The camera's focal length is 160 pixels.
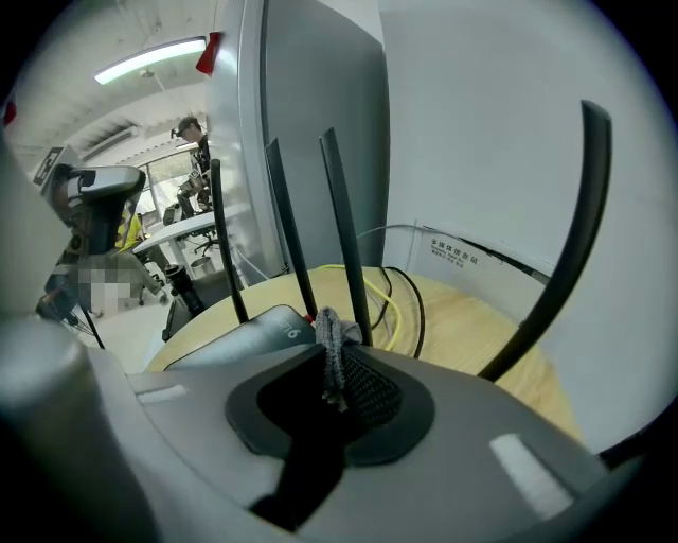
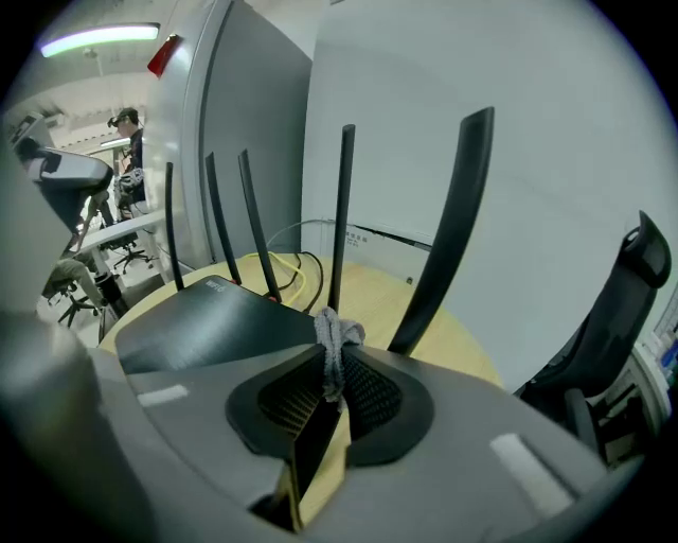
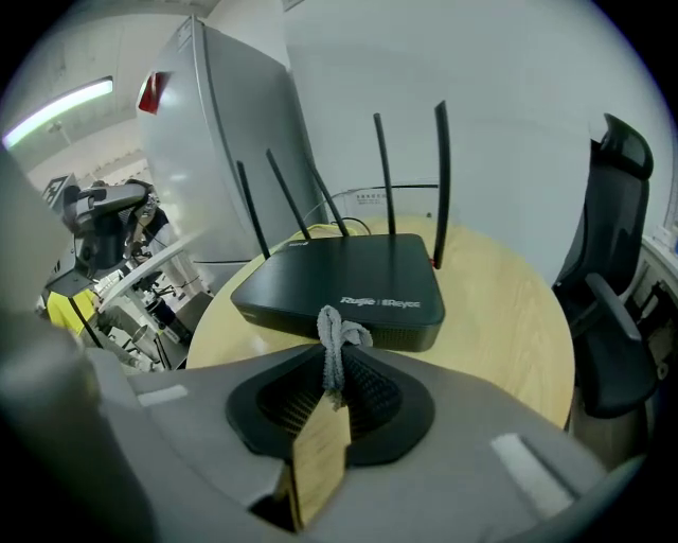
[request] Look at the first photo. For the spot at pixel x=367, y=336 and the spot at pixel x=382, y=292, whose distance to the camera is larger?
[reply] the spot at pixel x=382, y=292
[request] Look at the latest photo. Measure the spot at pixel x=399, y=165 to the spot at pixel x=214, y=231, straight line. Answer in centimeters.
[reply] 57.3 cm
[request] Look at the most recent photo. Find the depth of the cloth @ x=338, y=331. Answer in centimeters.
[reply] 10.6 cm
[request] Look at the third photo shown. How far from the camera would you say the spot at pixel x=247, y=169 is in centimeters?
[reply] 37.6 cm
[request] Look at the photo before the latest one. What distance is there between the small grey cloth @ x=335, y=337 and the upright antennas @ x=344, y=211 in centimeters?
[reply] 9.4 cm
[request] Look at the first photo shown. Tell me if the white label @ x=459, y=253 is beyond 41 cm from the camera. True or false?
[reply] false
